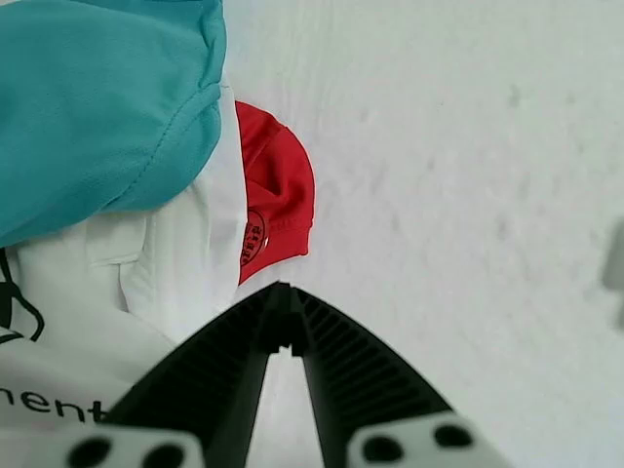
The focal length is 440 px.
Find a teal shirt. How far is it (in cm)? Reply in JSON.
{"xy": [98, 108], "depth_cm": 17.2}
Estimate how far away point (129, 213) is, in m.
0.198
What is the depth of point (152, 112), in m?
0.182
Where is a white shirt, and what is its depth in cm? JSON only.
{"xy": [157, 264], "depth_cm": 20.4}
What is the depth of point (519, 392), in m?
0.231
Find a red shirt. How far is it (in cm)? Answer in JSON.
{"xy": [284, 195], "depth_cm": 22.5}
